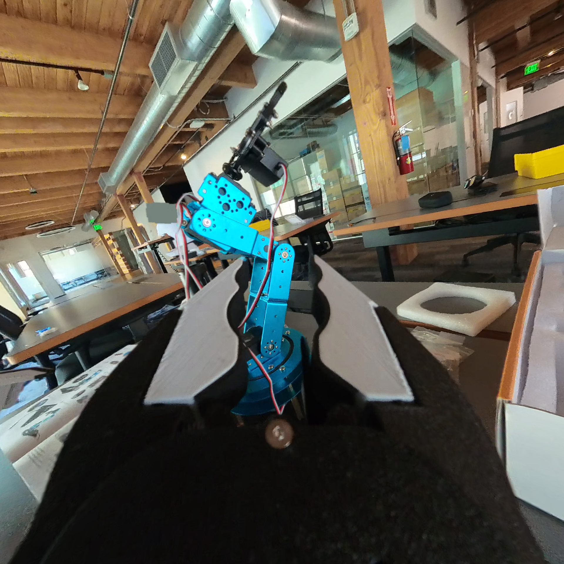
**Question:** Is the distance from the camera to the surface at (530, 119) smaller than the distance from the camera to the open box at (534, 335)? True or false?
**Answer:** false

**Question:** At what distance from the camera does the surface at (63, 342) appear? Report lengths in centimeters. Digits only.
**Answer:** 87.2

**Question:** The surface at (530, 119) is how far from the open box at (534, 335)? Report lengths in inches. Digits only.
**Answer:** 99.6

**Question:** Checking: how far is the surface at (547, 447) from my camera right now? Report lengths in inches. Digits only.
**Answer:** 5.5

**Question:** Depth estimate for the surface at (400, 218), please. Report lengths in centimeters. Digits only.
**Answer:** 105.5

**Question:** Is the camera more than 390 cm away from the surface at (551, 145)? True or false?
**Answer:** false

